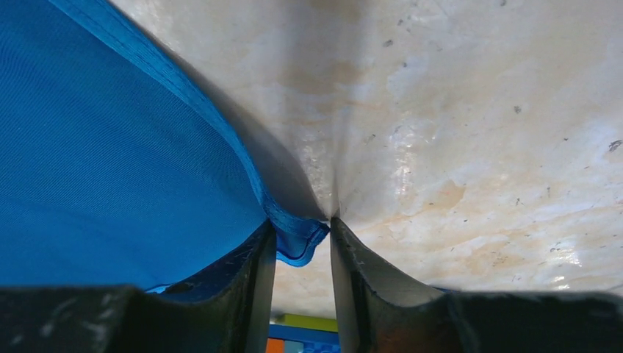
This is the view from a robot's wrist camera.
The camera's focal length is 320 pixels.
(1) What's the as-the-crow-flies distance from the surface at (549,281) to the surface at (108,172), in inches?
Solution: 10.2
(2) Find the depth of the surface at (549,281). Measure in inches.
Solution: 8.2
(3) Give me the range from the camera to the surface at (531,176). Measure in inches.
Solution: 4.8
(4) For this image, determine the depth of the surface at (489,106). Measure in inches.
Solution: 3.8
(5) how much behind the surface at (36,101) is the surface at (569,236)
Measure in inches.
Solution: 2.6
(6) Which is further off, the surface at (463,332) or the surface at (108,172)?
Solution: surface at (108,172)
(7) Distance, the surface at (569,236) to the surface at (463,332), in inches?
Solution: 6.8
